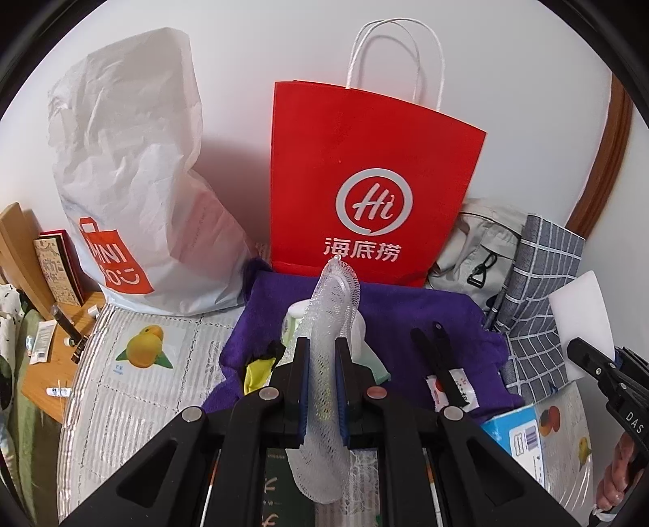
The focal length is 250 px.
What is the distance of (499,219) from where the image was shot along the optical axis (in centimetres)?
28.4

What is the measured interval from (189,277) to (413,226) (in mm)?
261

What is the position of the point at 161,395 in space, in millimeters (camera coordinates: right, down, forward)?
(-185, 132, 225)

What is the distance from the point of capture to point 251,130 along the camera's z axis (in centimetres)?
29.5

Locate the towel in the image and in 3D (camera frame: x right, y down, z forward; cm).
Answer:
(426, 320), at (15.9, 5.9, 34.7)

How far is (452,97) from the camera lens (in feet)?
0.839

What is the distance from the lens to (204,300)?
28.2 cm

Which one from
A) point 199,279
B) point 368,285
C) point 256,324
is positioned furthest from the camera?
point 368,285

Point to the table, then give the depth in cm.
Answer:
(134, 410), 20.2 cm

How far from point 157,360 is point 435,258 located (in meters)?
0.392

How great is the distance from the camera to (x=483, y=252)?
0.324 meters

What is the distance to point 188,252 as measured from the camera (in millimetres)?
215

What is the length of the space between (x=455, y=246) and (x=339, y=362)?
0.324 meters

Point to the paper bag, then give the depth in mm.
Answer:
(365, 162), 225 mm

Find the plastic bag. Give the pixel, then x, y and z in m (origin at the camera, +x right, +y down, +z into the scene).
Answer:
(134, 170), at (-0.145, -0.086, 0.140)

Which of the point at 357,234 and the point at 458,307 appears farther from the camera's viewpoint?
the point at 458,307

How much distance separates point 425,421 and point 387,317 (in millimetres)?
285

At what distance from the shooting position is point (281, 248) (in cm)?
31.0

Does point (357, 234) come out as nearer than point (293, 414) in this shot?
No

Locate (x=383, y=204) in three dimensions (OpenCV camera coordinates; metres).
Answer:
(0.069, -0.085, 0.258)

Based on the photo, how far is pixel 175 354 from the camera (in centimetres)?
26.3
